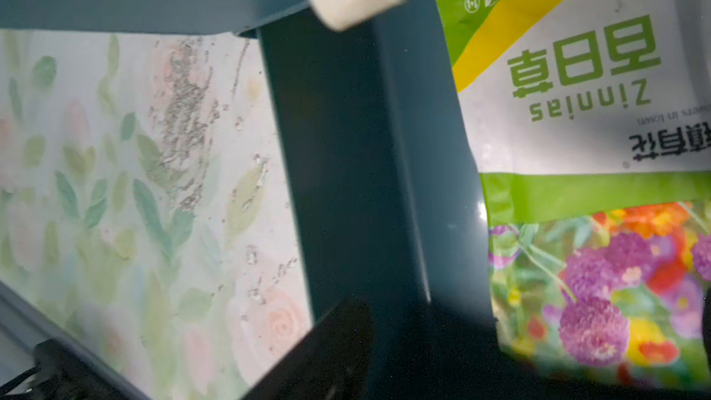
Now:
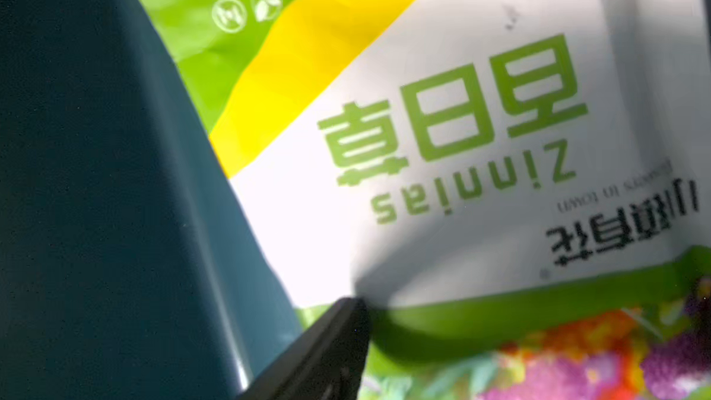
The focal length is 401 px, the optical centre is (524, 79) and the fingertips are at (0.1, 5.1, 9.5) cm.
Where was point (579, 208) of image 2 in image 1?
[651, 123]
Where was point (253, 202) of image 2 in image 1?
[468, 107]
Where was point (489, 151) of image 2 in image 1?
[599, 82]
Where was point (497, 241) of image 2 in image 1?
[598, 139]
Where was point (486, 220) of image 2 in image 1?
[593, 125]
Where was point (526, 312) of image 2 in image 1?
[612, 190]
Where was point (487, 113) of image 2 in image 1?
[600, 59]
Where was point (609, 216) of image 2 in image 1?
[671, 131]
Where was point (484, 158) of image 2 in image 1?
[596, 86]
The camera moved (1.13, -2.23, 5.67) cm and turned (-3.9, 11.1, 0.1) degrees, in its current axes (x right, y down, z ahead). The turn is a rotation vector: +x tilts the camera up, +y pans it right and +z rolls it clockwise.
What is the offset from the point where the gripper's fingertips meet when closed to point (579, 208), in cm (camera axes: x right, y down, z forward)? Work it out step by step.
Same point in image 1: (651, 123)
Lens distortion: small
Corrected for the turn = (651, 123) rotated by (3.9, -11.1, -0.1) degrees = (569, 94)
Disparity in y = 94 - 208 = -114 px
Pixels from centre = 94 - 79 = 15 px
Depth = (focal length * move down - pixels from centre * move ahead) / disparity = (401 * (-2.23) - 15 * 5.67) / (-114) = (-894.23 - 85.05) / (-114) = -979.28 / (-114) = 8.6 cm
Right of the camera ~ 1.2 cm
Down from the camera ~ 2.6 cm
From the fingertips = (right, down, depth) - fingertips = (1.2, 2.6, 8.6) - (0.1, 5.1, 9.5) = (1.1, -2.5, -0.9) cm
Between the fingers? no
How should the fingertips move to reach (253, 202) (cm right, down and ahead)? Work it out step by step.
Same point in image 1: (468, 107)
Lens distortion: small
Corrected for the turn = (468, 107) rotated by (3.9, -11.1, -0.1) degrees = (386, 80)
Disparity in x = 386 - 253 = 133 px
Pixels from centre = 386 - 524 = -138 px
Depth = (focal length * move right - pixels from centre * move ahead) / disparity = (401 * 1.13 - (-138) * 5.67) / 133 = (453.13 - (-782.46)) / 133 = 1235.59 / 133 = 9.3 cm
Right of the camera ~ -6.3 cm
Down from the camera ~ 2.7 cm
From the fingertips = (right, down, depth) - fingertips = (-6.3, 2.7, 9.3) - (0.1, 5.1, 9.5) = (-6.4, -2.4, -0.2) cm
Between the fingers? no
